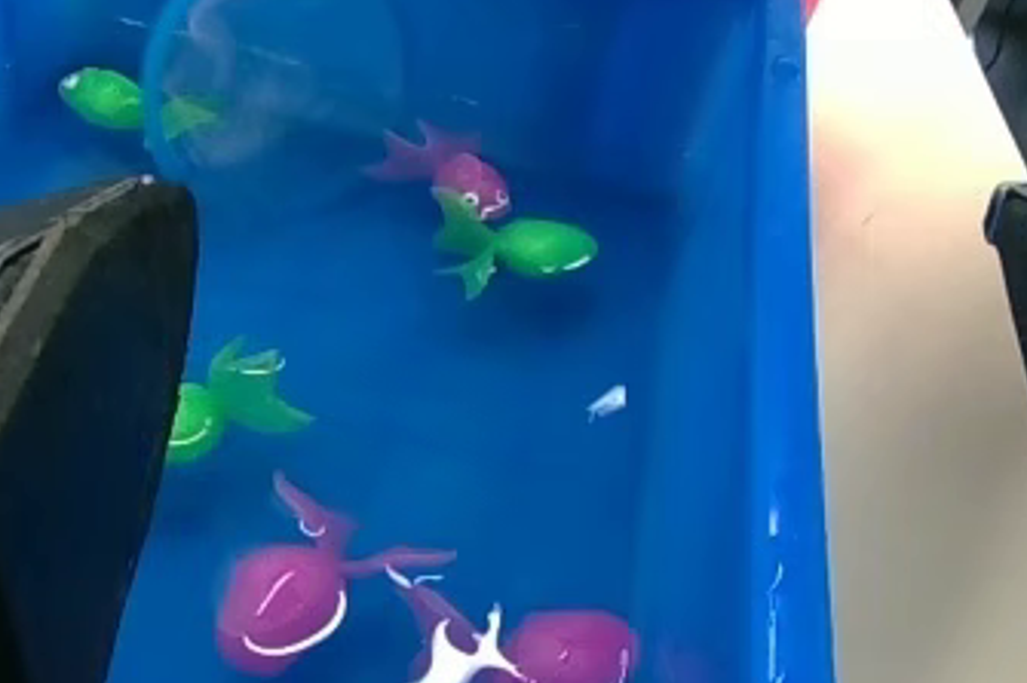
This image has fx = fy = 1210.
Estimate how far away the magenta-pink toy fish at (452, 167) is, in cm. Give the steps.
Actual size ≈ 3.2 cm
Edges: (389, 144), (506, 188)
Size in the image = √((506 − 389)² + (188 − 144)²) = 125 px
Depth = focal length × actual size ÷ size in the image = 1210 × 3.2 ÷ 125 = 31.0 cm
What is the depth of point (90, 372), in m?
0.072
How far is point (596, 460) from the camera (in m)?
0.237
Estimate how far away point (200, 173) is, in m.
0.283
